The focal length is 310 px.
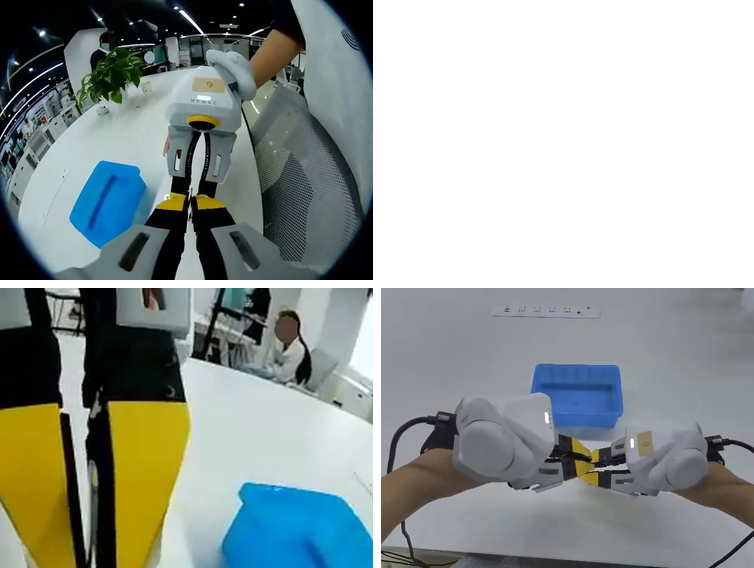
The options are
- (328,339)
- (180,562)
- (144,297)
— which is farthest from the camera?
(328,339)

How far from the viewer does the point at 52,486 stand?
0.057 meters

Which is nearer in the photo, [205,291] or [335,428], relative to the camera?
[335,428]

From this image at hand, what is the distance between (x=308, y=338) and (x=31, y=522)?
4.510 meters

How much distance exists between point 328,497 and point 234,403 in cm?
33.3

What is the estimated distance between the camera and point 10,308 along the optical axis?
0.064 meters

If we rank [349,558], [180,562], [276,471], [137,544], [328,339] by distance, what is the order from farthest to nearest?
[328,339]
[276,471]
[349,558]
[180,562]
[137,544]

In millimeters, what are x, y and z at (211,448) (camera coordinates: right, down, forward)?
(29, 23, 362)

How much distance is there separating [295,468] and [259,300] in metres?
2.244

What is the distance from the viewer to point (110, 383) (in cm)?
6.9

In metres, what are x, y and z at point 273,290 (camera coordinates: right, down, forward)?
(1.449, -2.120, 4.272)

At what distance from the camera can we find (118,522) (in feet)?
0.203

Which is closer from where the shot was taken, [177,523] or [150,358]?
[150,358]

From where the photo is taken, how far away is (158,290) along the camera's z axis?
86mm

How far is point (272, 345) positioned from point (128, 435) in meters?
2.618

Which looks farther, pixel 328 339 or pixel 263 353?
pixel 328 339

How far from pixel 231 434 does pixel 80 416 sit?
0.667 ft

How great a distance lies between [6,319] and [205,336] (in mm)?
2195

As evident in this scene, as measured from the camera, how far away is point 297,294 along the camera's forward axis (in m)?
4.305

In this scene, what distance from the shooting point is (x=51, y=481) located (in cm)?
5.7

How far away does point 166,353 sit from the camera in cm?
7.7

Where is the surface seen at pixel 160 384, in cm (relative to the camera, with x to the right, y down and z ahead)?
(-0.6, -1.0, 7.3)

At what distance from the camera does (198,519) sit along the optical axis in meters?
0.239
